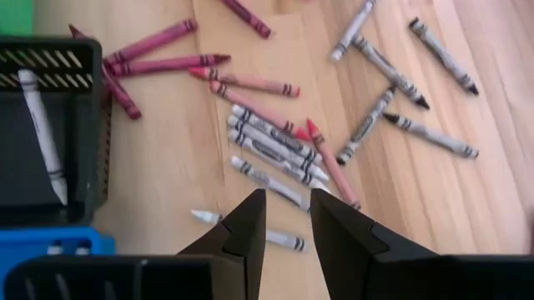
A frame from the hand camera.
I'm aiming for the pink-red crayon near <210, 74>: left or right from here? left
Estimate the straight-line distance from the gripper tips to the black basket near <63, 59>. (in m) 0.170 m
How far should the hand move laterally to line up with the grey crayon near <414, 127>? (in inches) right: 4.6 in
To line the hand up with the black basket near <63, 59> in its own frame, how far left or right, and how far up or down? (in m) left: 0.139 m and up: 0.051 m
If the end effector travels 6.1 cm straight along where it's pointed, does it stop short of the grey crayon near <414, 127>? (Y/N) Y
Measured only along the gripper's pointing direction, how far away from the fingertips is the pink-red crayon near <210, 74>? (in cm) 12.7 cm
